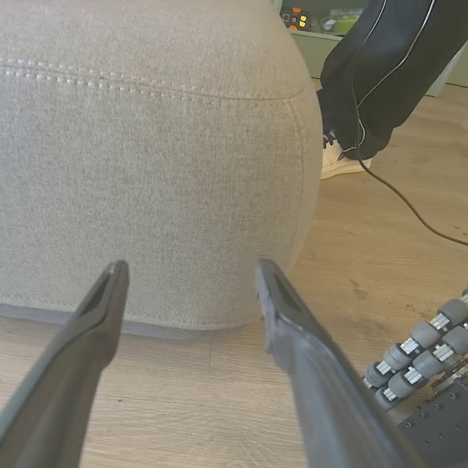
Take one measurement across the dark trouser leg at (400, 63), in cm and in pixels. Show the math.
Real size ≈ 20.4 cm
Endpoints: (353, 26), (430, 86)
Size in the image = sqrt((430 - 353)^2 + (86 - 26)^2) = 98 px
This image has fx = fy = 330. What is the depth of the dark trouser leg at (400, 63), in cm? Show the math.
Depth = focal length * real size / size in the image = 330 * 20.4 / 98 = 68.7 cm
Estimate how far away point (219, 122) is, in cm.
21.8
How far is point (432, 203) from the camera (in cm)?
81.6
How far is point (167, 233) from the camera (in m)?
0.251
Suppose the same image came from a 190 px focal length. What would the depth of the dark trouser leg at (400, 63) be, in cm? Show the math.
Depth = focal length * real size / size in the image = 190 * 20.4 / 98 = 39.6 cm
